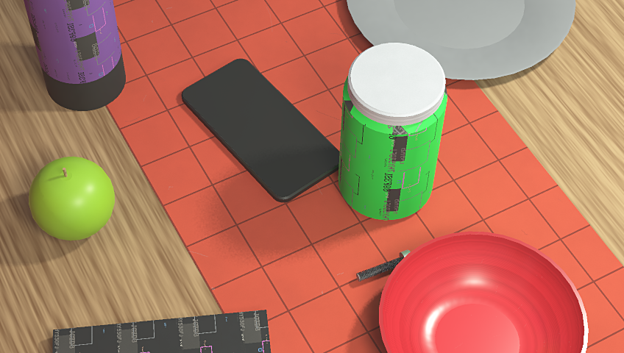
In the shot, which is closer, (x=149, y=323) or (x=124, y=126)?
(x=149, y=323)

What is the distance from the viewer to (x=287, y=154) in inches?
42.78

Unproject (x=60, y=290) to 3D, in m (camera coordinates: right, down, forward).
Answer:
(-0.213, 0.096, 1.011)

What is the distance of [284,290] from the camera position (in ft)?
3.32

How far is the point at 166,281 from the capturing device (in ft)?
3.34

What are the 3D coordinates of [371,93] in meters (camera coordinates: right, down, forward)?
(0.048, -0.066, 0.947)

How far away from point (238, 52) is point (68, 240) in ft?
0.88

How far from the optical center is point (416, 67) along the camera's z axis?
0.96 metres

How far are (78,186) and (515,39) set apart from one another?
457 millimetres

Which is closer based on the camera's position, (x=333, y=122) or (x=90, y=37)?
(x=90, y=37)

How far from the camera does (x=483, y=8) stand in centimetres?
120.2

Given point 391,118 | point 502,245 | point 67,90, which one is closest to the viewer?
point 391,118

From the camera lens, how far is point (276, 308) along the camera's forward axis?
100.2 cm

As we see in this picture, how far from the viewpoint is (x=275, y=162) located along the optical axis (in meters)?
1.08

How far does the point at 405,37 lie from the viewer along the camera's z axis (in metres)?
1.17

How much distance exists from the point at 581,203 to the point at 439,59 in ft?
0.65

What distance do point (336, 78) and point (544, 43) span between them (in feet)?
0.68
